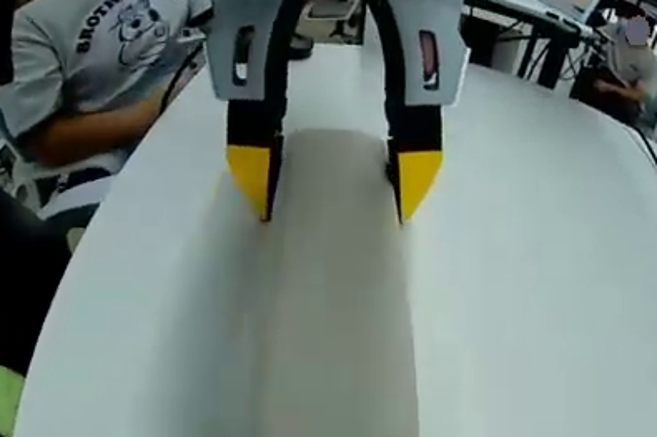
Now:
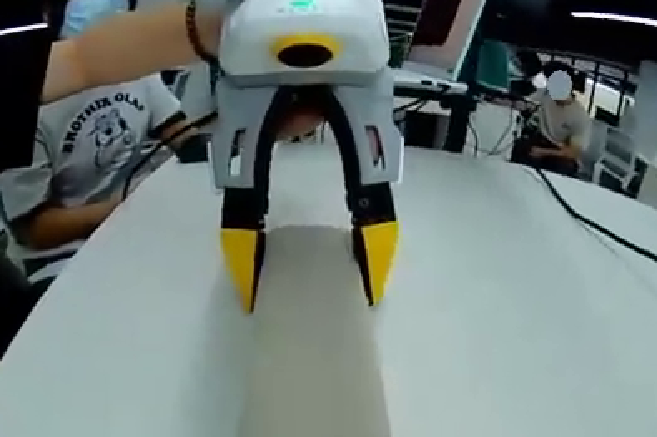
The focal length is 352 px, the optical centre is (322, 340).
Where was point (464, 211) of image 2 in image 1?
[601, 191]
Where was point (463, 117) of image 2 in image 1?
[563, 50]
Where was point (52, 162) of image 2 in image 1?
[62, 65]
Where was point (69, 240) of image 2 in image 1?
[91, 153]
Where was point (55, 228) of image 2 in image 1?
[73, 140]
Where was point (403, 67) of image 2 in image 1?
out of view
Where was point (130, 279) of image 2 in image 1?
[203, 256]
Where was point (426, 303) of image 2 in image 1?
[594, 342]
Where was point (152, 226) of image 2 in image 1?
[217, 157]
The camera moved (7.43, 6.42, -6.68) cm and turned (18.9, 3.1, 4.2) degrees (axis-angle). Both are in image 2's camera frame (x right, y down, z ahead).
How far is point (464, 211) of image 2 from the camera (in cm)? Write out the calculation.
Same point in image 1: (601, 191)
Lens distortion: too large to triangulate
Estimated depth: about 32.4 cm
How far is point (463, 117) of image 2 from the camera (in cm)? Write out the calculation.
Same point in image 1: (563, 50)
Lens distortion: too large to triangulate
Estimated depth: about 56.1 cm
